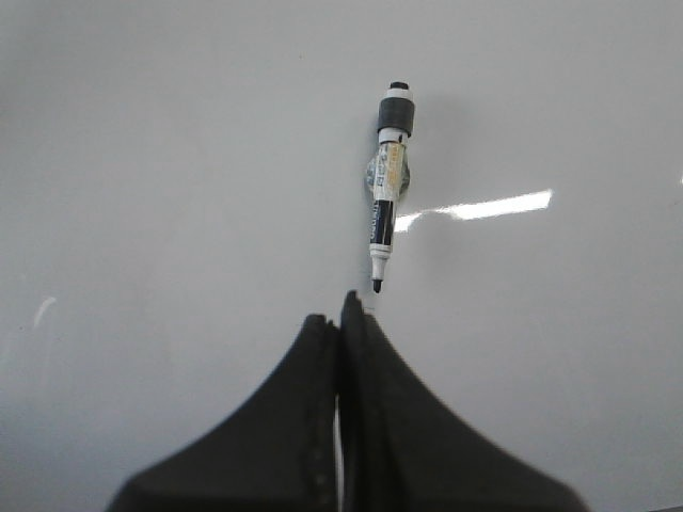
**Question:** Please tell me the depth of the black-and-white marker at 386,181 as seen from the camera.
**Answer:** It's about 33.7 centimetres away.

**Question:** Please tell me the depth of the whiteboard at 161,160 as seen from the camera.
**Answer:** It's about 36.8 centimetres away.

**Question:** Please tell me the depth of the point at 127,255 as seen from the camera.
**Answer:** It's about 36.2 centimetres away.

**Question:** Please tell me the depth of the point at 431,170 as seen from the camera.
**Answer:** It's about 36.5 centimetres away.

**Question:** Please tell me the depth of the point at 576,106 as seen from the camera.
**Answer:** It's about 36.7 centimetres away.

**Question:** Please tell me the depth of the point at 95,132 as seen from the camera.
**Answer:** It's about 37.1 centimetres away.

